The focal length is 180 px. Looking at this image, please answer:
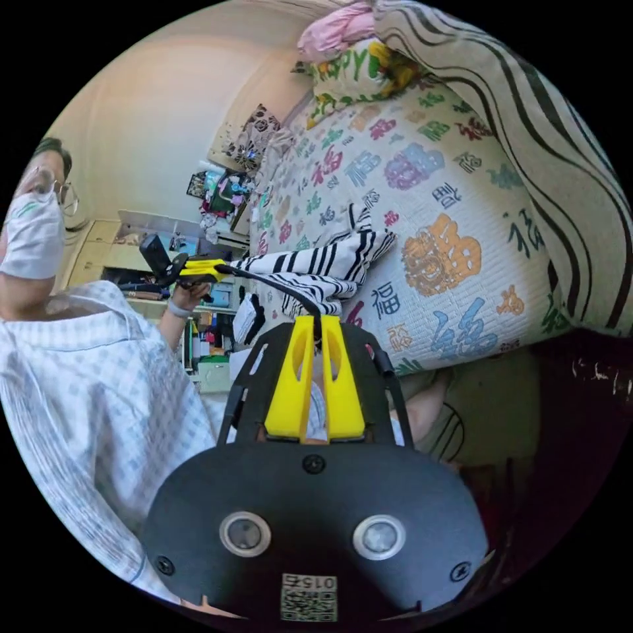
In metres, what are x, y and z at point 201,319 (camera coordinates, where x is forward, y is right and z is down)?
(2.336, -1.636, -0.026)

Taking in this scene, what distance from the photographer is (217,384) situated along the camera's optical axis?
224.1 cm

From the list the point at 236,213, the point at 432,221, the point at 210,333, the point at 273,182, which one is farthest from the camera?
the point at 210,333

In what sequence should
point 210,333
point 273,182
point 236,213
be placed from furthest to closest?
point 210,333 > point 236,213 > point 273,182

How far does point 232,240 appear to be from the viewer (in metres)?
2.188

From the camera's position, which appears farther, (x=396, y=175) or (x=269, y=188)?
(x=269, y=188)

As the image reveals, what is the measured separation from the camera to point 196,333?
2478mm

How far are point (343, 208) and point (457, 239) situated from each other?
0.395m

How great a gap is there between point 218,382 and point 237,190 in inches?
93.99

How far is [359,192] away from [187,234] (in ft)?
10.523

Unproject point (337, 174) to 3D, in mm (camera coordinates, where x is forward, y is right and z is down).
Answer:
(593, 82, -576)

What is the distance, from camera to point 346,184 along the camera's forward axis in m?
0.555

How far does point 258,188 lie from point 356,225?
4.298ft

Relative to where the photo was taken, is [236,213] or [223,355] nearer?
[236,213]

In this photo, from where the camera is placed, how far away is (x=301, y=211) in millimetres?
771

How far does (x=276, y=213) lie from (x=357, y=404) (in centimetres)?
120.2

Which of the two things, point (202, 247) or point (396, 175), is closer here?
point (396, 175)

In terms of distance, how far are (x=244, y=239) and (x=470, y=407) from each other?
2.698 meters

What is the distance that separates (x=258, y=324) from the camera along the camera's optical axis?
1.008 m

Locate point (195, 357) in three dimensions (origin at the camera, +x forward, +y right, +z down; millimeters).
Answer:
(2258, -1707, 510)

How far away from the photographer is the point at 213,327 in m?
2.449

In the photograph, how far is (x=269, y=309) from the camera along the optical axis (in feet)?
3.050

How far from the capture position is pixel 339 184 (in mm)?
584
